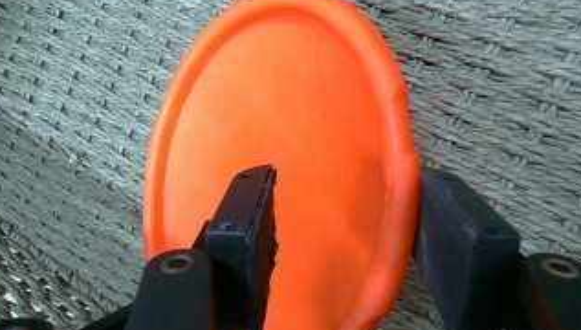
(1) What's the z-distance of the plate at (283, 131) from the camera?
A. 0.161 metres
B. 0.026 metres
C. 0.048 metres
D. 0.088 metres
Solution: A.
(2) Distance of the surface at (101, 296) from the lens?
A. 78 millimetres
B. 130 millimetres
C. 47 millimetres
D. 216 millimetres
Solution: D.
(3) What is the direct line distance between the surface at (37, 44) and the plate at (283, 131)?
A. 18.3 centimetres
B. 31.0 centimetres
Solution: A.
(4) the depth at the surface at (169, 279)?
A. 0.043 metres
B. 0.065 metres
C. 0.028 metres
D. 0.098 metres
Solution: B.
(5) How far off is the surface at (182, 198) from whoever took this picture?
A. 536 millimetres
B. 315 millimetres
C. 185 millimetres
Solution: C.
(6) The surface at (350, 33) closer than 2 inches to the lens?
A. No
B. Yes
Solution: A.
